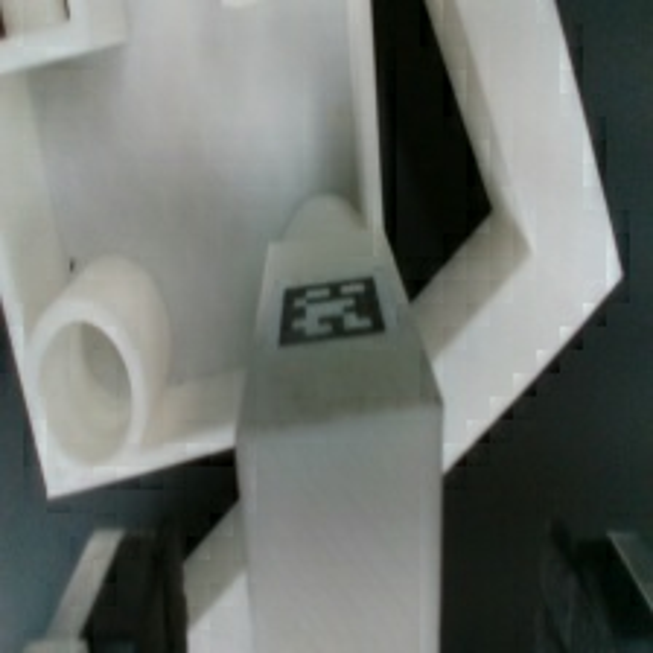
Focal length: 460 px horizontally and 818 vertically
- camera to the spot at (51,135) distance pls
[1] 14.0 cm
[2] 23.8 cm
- 1
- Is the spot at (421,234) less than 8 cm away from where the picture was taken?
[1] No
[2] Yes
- 1
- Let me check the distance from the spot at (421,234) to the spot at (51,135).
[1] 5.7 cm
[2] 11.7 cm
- 2
